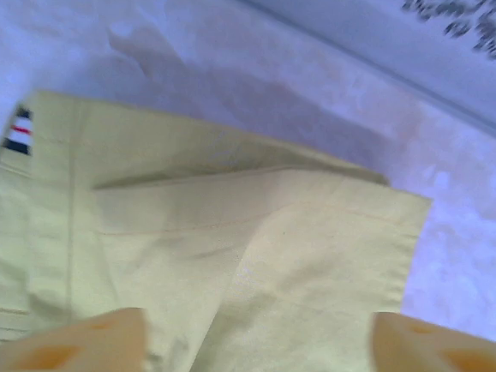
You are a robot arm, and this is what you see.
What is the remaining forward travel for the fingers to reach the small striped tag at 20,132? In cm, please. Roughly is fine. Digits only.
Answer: 9
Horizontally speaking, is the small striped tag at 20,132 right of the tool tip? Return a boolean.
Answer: false
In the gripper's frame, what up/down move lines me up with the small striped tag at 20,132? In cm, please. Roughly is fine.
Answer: up by 3
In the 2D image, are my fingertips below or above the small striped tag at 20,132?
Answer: below
